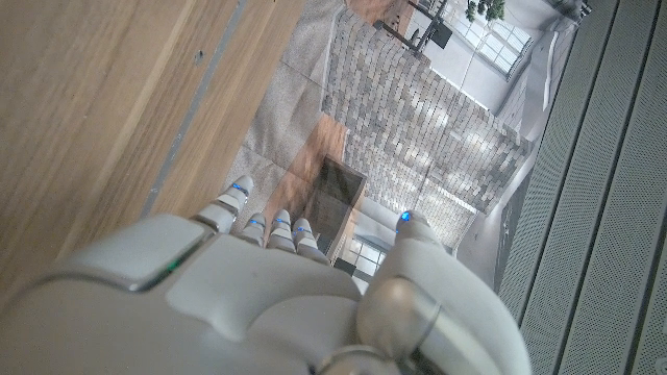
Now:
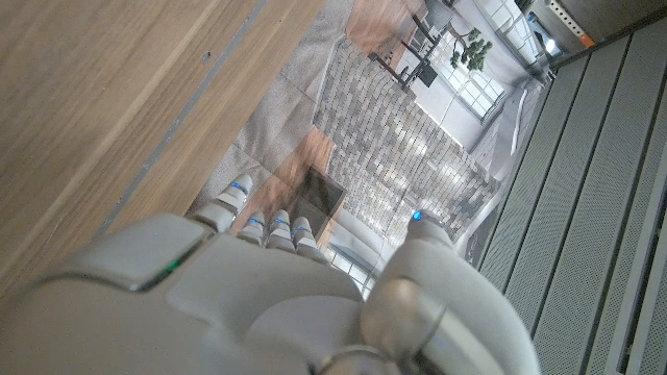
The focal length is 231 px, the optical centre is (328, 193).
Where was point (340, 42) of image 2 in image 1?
[340, 14]
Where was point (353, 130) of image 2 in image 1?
[366, 111]
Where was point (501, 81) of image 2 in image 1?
[526, 27]
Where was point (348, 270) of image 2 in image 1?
[377, 259]
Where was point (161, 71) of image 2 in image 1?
[149, 83]
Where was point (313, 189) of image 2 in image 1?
[330, 180]
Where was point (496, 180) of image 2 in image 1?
[528, 141]
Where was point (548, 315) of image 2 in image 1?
[594, 276]
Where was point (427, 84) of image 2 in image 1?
[442, 46]
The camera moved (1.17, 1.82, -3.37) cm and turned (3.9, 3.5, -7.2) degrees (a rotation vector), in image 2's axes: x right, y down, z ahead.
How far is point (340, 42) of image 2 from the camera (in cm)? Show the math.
In image 1: (340, 14)
Lens distortion: small, but non-square pixels can throw off triangulation
Depth by eye ≈ 67.7 cm
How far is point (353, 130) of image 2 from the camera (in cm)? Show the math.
In image 1: (366, 111)
Lens distortion: small
With the camera's turn undone = (366, 111) rotated by (-3.9, -3.5, 7.2) degrees = (360, 133)
Disparity in x = 360 - 353 = 7 px, too small to triangulate
Depth by eye ≈ 66.9 cm
